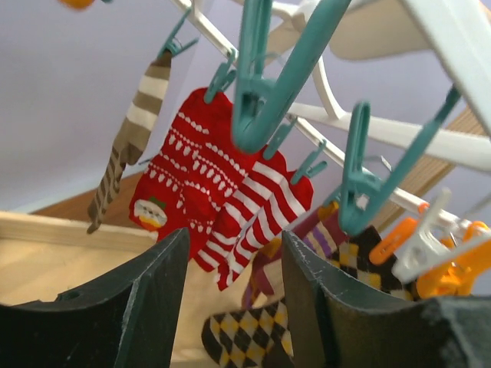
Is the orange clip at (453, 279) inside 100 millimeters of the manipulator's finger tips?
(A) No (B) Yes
(A)
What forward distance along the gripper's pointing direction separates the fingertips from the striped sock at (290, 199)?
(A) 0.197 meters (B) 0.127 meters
(A)
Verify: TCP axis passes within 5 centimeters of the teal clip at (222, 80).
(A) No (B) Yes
(A)
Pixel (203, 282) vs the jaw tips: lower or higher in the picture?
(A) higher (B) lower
(B)
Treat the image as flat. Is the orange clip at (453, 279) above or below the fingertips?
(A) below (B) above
(A)
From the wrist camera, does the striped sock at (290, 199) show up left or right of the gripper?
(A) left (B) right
(B)
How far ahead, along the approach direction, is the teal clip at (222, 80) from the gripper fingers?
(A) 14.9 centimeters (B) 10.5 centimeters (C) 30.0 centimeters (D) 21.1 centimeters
(C)
